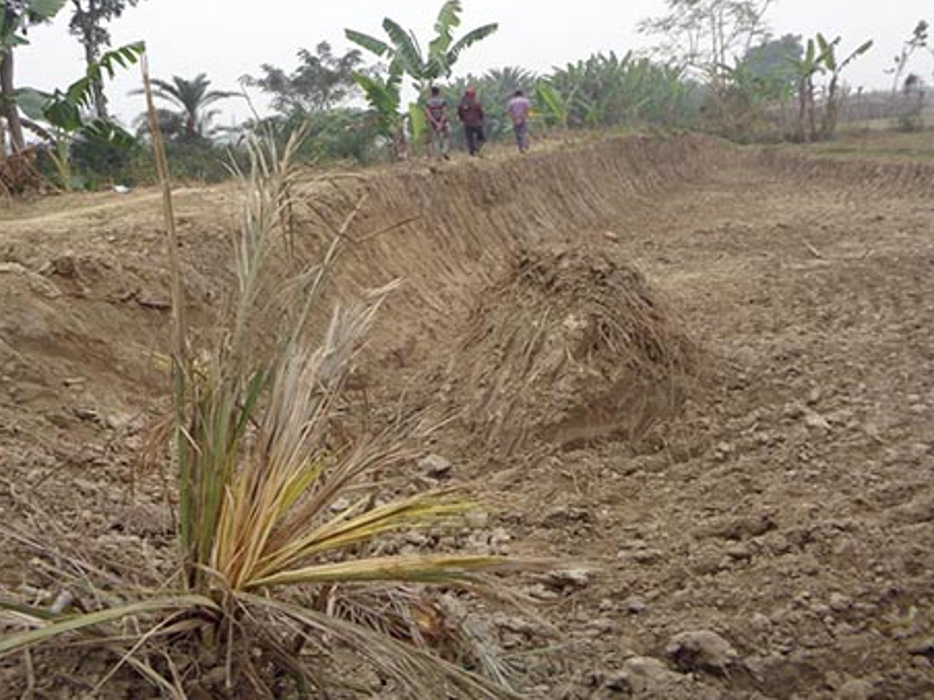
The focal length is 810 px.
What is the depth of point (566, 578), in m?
2.984
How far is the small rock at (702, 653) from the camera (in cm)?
243.6
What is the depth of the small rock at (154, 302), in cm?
521.9
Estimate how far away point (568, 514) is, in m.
3.650
